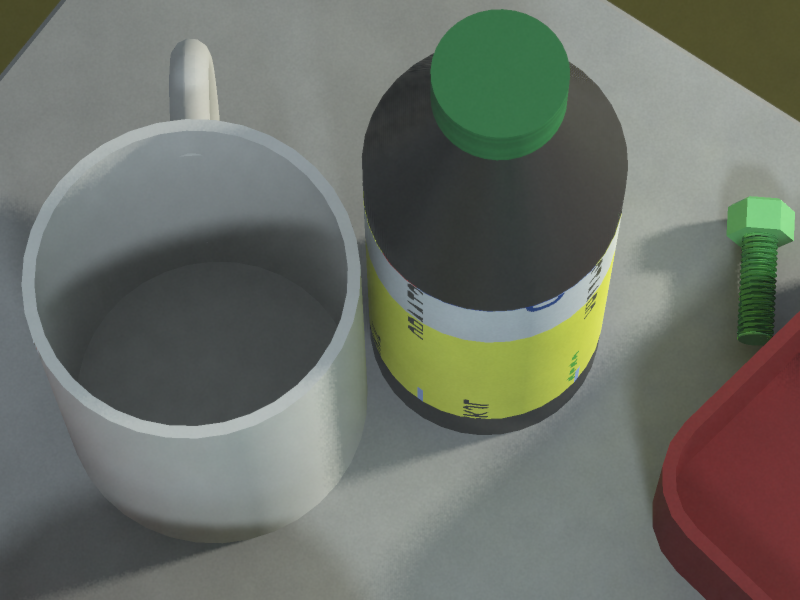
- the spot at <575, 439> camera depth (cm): 79.8
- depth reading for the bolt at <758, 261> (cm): 80.1
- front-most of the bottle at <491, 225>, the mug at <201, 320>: bottle
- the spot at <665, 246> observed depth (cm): 81.5
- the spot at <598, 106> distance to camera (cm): 69.1
